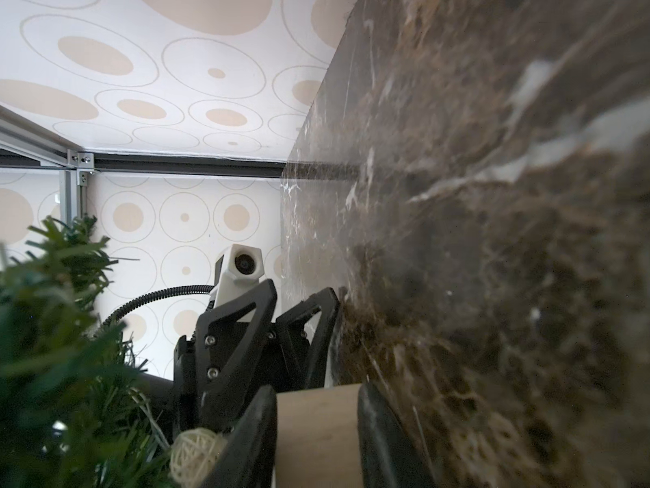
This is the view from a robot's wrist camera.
Operator: What distance separates the surface at 11,133 from the camera? [inches]
Robot: roughly 14.8 inches
Operator: dist the surface at 49,63 to the surface at 0,93? [inches]
Robot: roughly 4.7 inches
Operator: Could you estimate how far the surface at 211,364 is from the camera? [inches]
Robot: roughly 6.6 inches
Operator: Which object, the surface at 156,25 or the surface at 464,395, has more distance to the camera?
Robot: the surface at 156,25
Operator: Looking at this photo, what's the depth of the surface at 0,93? [inches]
Robot: roughly 12.3 inches
Operator: How far does the camera sit from the surface at 49,63? [inches]
Robot: roughly 10.4 inches
Operator: Tell me if the surface at 202,470 is nearer to the camera than 12 inches.
Robot: yes
